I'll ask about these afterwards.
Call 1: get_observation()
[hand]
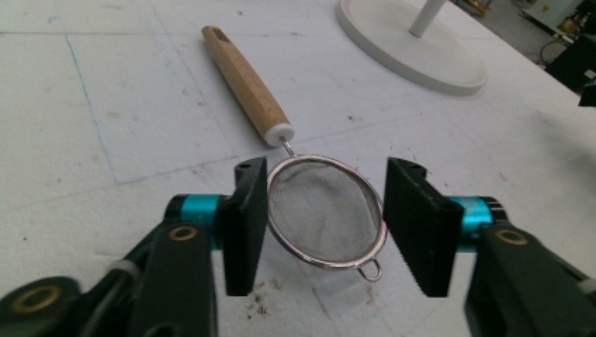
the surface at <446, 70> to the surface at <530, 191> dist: 0.157 meters
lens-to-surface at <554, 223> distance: 0.250 meters
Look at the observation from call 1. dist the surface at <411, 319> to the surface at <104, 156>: 0.177 meters
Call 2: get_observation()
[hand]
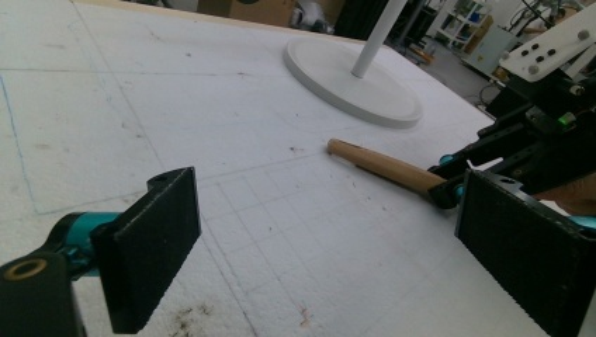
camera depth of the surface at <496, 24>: 3.717 meters
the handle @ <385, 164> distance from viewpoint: 0.274 meters
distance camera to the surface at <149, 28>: 0.320 meters
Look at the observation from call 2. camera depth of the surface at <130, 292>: 0.063 meters
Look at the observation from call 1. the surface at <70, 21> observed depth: 0.208 meters
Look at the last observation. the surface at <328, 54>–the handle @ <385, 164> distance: 0.243 meters
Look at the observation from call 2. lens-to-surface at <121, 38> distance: 0.285 meters
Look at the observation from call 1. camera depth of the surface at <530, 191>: 0.270 meters
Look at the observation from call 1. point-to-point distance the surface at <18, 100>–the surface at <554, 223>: 0.378 meters
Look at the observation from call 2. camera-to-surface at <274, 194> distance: 0.212 meters
